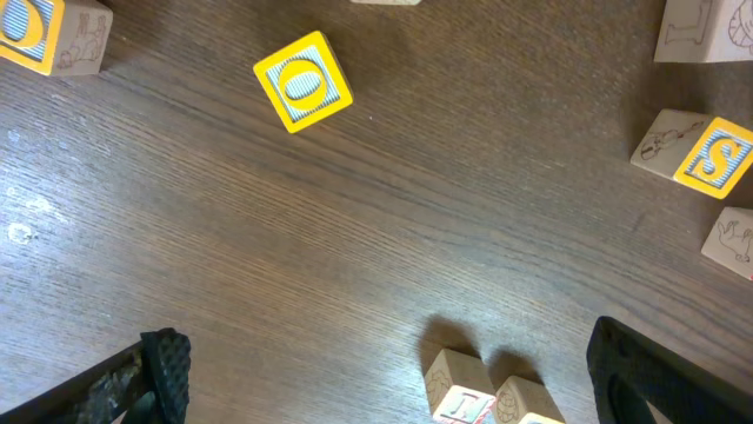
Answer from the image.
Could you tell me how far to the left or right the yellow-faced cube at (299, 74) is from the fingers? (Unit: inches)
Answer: left 1.2
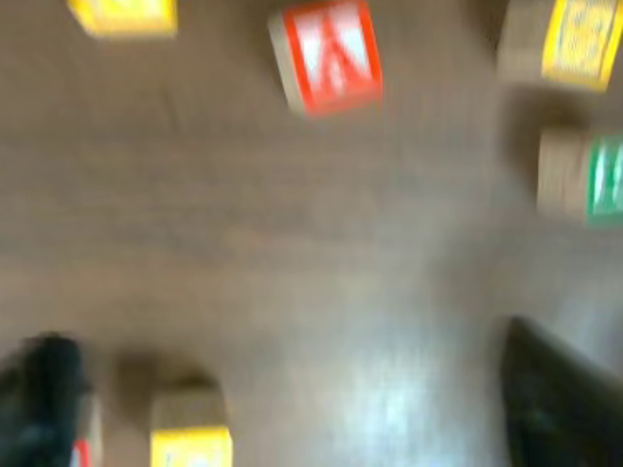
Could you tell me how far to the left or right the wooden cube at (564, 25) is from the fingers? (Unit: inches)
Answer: right 4.2
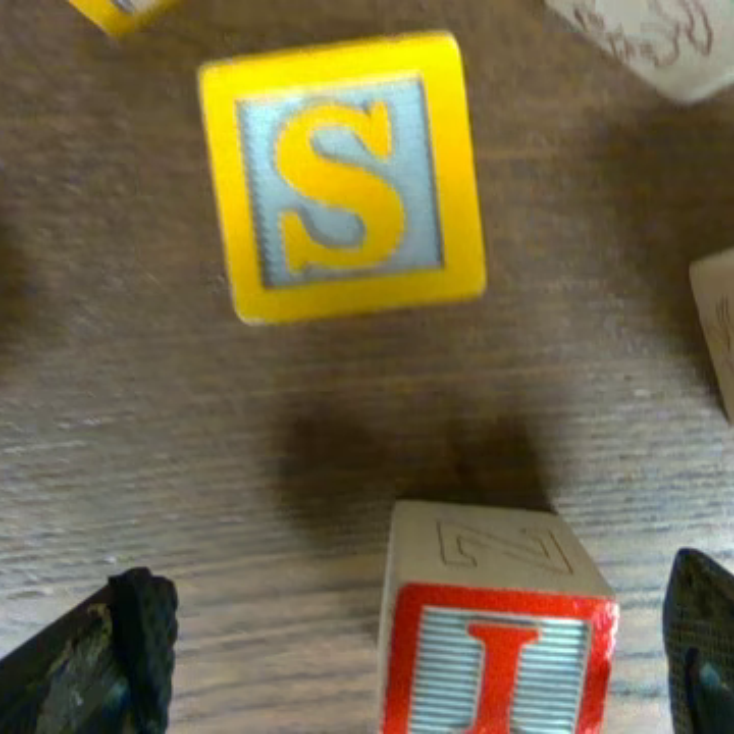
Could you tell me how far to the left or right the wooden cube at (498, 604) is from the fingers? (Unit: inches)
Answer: right 0.6
